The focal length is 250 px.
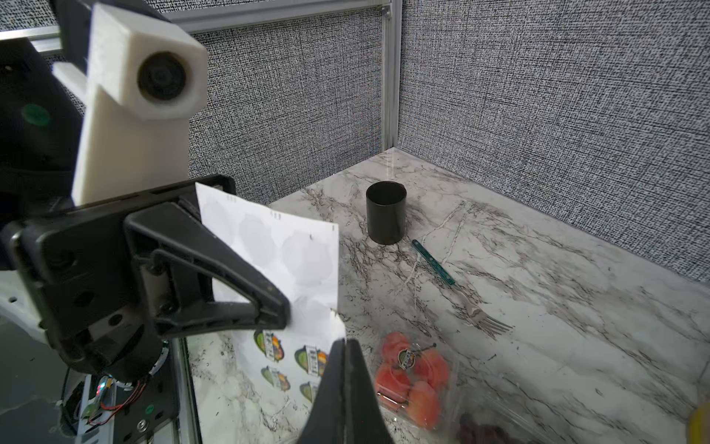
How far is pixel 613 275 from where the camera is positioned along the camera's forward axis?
425mm

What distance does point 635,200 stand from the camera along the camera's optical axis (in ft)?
1.481

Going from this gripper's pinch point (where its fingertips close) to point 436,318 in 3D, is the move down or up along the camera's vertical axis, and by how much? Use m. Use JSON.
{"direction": "down", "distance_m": 0.104}

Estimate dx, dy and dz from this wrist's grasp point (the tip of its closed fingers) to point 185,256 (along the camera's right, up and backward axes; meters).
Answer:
(-0.073, 0.033, -0.016)

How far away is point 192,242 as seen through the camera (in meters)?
0.110

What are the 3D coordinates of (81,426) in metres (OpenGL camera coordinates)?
(-0.360, -0.268, -0.338)

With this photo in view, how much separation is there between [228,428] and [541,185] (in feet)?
2.393

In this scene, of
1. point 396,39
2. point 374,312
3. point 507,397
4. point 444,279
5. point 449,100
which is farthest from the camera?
point 396,39

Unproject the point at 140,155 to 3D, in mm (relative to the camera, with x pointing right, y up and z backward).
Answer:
(-97, 26, -117)

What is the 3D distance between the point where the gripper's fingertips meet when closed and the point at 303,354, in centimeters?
3.0

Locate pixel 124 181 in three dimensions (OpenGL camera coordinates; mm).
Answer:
(-106, 15, -119)

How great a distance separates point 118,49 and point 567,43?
2.139ft

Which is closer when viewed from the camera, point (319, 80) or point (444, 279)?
point (444, 279)

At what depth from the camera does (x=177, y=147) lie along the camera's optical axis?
0.127 metres

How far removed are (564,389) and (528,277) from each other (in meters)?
0.170

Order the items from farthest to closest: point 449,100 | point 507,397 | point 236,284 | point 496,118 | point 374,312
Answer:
point 449,100, point 496,118, point 374,312, point 507,397, point 236,284

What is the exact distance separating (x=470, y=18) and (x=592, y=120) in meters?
0.326

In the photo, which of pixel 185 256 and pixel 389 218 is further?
pixel 389 218

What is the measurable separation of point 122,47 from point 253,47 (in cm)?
60.3

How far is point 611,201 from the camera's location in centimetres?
48.1

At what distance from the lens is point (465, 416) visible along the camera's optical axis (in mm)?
305

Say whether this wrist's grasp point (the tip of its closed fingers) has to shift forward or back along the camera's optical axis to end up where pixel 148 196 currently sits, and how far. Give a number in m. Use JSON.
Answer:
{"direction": "forward", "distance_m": 0.029}

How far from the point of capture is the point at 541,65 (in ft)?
1.619

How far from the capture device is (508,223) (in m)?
0.548

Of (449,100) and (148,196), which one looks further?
(449,100)

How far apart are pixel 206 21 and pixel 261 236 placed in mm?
601

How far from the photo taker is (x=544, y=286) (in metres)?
0.423
